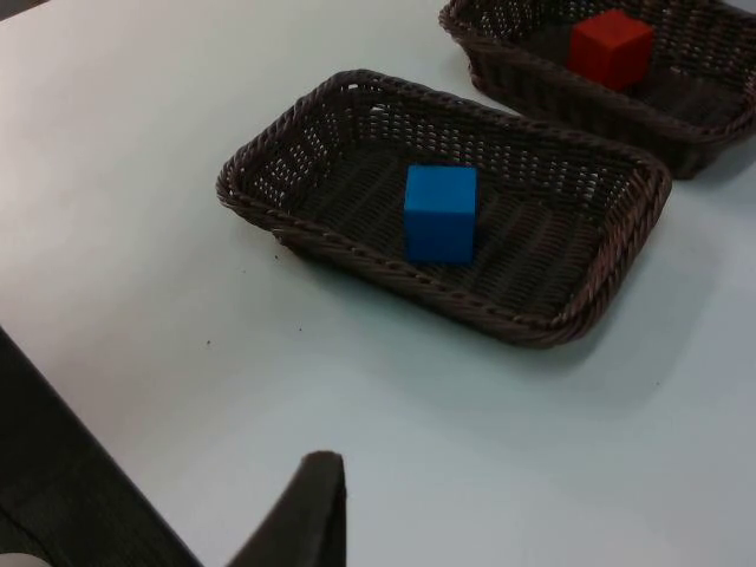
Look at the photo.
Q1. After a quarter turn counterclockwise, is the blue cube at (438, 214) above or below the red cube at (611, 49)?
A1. below

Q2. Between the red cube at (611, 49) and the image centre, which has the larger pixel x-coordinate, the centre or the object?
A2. the object

